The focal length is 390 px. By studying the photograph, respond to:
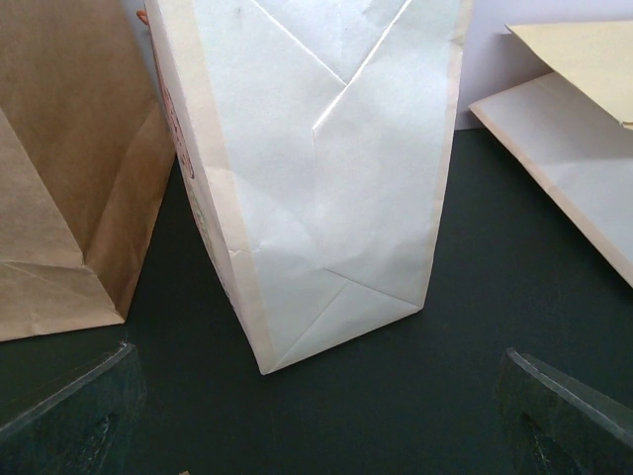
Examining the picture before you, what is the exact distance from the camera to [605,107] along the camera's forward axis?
264 mm

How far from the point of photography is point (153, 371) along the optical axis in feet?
0.767

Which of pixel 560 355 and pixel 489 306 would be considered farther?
pixel 489 306

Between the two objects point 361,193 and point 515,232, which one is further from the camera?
point 515,232

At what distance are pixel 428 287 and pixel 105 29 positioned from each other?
1.040ft

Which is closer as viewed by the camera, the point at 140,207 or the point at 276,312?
the point at 276,312

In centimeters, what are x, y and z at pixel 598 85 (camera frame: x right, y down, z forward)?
(21.2, -11.7, 28.9)

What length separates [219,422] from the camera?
20.6 cm

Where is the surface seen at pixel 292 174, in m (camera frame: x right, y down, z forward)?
(-0.010, -0.026, 0.153)

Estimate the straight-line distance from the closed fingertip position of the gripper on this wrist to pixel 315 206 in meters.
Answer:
0.085

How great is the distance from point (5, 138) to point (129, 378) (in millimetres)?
156

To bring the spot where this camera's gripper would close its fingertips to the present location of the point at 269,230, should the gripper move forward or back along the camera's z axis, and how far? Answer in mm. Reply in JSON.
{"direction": "forward", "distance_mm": 69}

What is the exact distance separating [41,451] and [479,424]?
19.1 centimetres

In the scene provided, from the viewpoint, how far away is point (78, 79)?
9.67 inches

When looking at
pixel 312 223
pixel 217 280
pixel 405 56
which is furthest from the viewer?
pixel 217 280

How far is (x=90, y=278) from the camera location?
0.236m

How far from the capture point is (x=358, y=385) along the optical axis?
21.6 centimetres

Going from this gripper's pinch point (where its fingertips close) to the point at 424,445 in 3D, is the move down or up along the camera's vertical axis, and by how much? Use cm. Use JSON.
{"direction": "down", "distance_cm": 6.7}

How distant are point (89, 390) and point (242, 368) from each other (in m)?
0.163

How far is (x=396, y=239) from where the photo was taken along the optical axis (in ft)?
0.654

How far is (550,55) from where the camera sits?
335mm

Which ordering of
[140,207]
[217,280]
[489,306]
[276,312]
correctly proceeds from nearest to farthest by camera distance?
[276,312] < [489,306] < [217,280] < [140,207]

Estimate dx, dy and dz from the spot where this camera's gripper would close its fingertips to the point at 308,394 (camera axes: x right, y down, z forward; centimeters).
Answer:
(-0.6, 5.2, 11.9)

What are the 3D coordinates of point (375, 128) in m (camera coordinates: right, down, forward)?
(0.023, -0.045, 0.156)

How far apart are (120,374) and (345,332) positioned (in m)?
0.156

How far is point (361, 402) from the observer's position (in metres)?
0.208

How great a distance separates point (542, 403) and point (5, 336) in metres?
0.316
